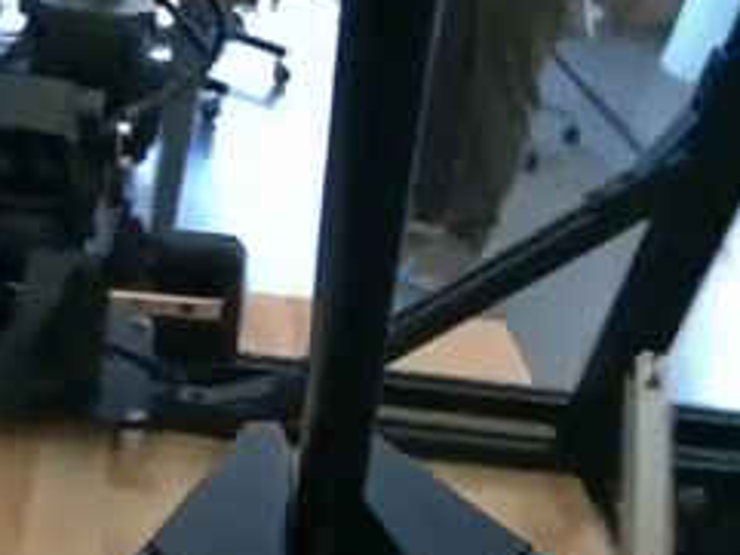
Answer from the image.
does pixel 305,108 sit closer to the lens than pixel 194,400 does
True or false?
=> false
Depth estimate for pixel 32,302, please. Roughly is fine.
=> 0.41 metres or so.
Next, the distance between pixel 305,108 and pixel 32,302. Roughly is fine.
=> Around 3.36 metres.
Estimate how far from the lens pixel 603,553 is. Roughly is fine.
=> I'd say 0.67 metres.
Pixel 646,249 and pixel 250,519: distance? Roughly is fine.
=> 0.59 metres or so.
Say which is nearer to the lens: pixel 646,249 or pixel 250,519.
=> Going with pixel 250,519.
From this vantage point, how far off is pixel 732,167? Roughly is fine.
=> It's about 0.61 metres away.
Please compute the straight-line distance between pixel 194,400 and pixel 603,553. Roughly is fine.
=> My estimate is 0.28 metres.
